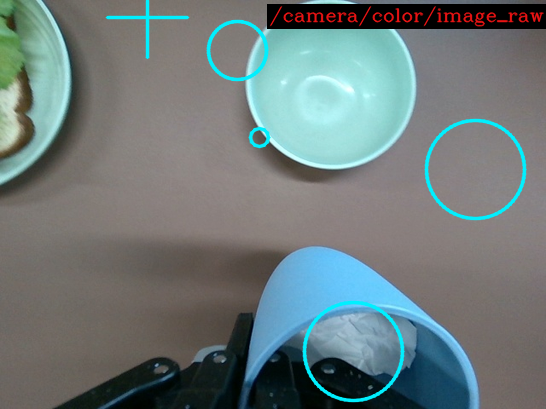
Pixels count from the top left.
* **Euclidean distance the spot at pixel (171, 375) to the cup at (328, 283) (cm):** 6.6
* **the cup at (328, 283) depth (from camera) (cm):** 13.4
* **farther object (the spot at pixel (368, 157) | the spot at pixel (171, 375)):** spot at pixel (368, 157)
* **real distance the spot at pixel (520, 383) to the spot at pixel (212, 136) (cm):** 39.3
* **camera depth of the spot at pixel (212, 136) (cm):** 30.4
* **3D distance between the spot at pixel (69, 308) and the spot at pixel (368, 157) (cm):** 29.2
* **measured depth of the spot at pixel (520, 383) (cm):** 33.4
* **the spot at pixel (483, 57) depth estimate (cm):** 32.5
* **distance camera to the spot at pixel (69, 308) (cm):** 29.5
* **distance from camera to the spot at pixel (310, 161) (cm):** 26.5
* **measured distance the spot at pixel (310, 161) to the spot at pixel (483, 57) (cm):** 21.9
